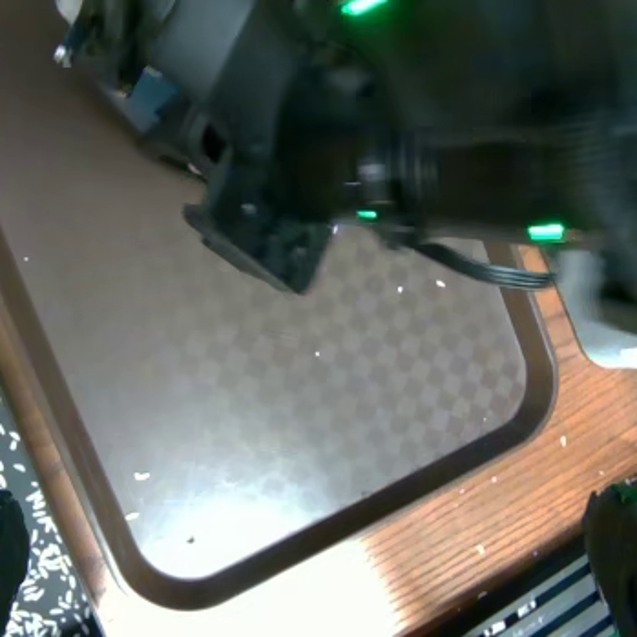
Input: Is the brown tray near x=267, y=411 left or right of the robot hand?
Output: left
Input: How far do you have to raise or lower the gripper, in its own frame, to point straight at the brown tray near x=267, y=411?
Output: down: 0.14 m
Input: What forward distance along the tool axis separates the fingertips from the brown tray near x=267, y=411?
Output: 0.22 m
